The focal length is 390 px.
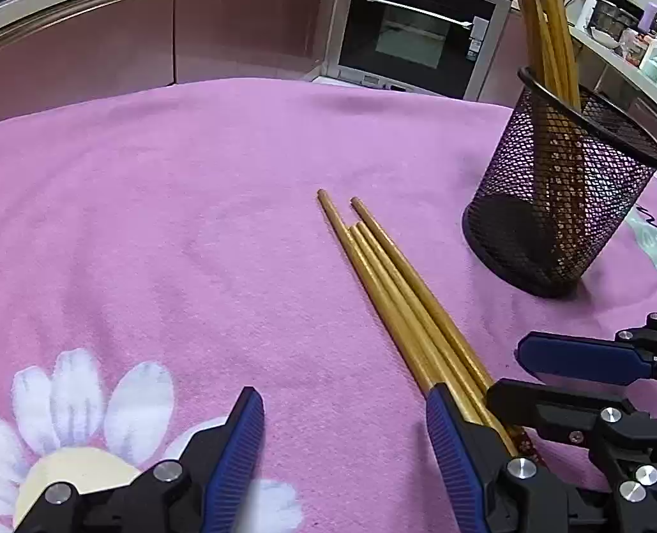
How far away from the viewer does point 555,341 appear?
136mm

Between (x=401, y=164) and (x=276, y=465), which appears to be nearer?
(x=276, y=465)

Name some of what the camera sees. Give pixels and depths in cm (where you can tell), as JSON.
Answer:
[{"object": "pink cloth", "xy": [151, 239], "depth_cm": 16.6}, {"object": "black mesh cup", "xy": [566, 201]}, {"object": "oven", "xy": [419, 29], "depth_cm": 183.0}]

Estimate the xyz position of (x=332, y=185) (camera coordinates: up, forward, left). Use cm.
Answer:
(4.5, 21.3, -0.2)

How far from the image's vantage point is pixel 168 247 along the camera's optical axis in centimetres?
16.4

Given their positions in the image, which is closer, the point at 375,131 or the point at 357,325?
the point at 357,325

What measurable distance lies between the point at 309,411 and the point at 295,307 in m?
0.044

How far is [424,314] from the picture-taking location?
0.157 metres

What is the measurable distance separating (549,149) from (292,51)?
1818 mm

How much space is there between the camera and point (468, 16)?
1.661 m

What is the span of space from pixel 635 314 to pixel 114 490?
0.869 ft

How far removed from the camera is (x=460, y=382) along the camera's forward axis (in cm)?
13.6

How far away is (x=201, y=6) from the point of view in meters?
0.885

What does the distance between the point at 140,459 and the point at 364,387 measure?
0.266ft

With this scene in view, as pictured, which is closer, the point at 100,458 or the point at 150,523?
the point at 150,523

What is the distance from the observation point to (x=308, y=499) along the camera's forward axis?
104 mm

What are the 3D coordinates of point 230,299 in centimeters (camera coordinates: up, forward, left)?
(-1.3, 15.1, 3.9)

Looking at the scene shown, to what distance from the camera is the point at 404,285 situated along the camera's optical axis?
167 mm
